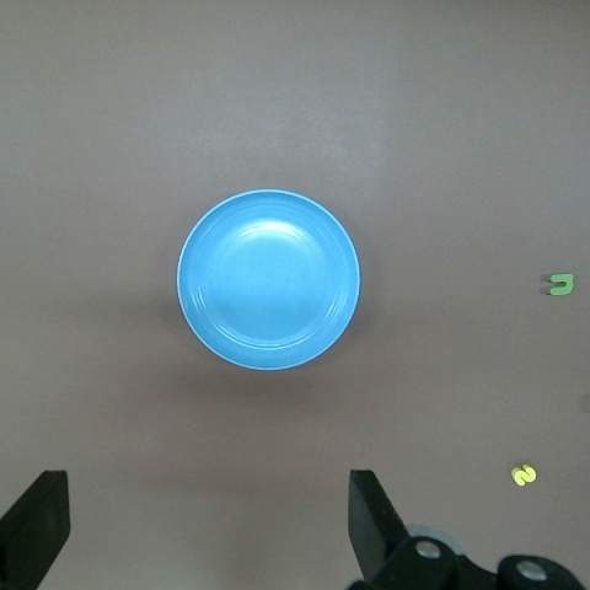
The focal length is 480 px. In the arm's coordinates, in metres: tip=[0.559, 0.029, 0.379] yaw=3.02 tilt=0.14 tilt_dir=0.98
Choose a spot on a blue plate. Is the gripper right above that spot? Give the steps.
Blue plate: pixel (269, 278)
Where the gripper would land: (251, 284)
Gap right in the image ~ 0.020 m
Gap up in the image ~ 0.007 m
Image right, in the arm's axes = (cos(yaw), sin(yaw)) = (cos(3.02), sin(3.02)) = (-0.993, 0.121)
Image up, in the arm's axes = (-sin(yaw), cos(yaw)) = (-0.121, -0.993)
Move = gap right * image right + gap up * image up = 0.020 * (-0.993, 0.121) + 0.007 * (-0.121, -0.993) = (-0.021, -0.005) m
Target = tip + move = (0.559, 0.029) + (-0.021, -0.005) = (0.538, 0.024) m
Distance to move = sqrt((-0.021)**2 + (-0.005)**2) = 0.022 m
Lined up (within 0.02 m)? 0.022 >= 0.02, so no
